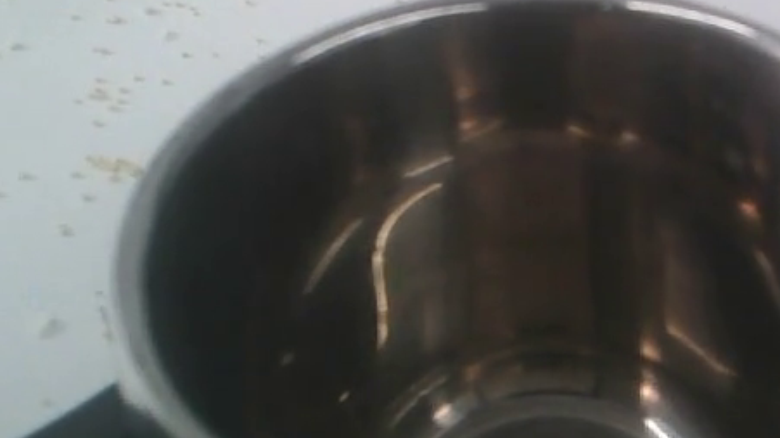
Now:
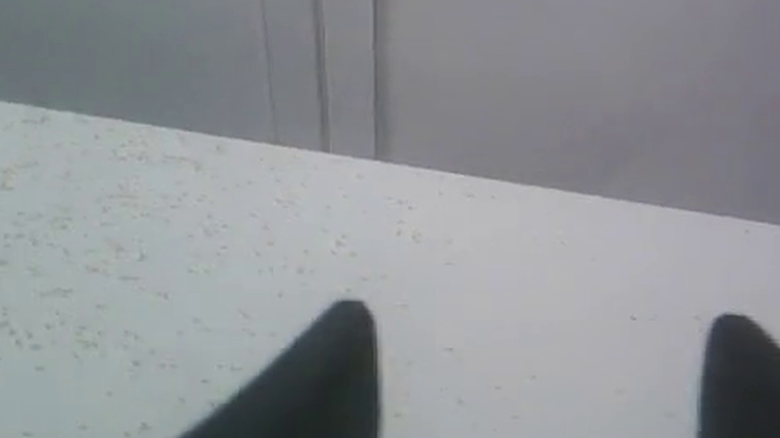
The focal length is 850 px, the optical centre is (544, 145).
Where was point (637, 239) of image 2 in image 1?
out of view
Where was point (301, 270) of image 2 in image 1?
out of view
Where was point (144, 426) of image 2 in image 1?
[21, 46]
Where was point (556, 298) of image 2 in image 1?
out of view
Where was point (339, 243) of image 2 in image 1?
out of view
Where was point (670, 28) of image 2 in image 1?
out of view
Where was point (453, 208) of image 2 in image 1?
out of view
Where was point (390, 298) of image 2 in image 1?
out of view
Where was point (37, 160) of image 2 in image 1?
out of view
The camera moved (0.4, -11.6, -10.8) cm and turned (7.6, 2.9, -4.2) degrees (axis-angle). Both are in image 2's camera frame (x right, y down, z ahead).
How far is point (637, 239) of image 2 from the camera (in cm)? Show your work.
In image 1: out of view, so can't triangulate
Estimated depth ≈ 44.7 cm
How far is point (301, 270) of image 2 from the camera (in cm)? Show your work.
In image 1: out of view, so can't triangulate
Estimated depth ≈ 40.7 cm
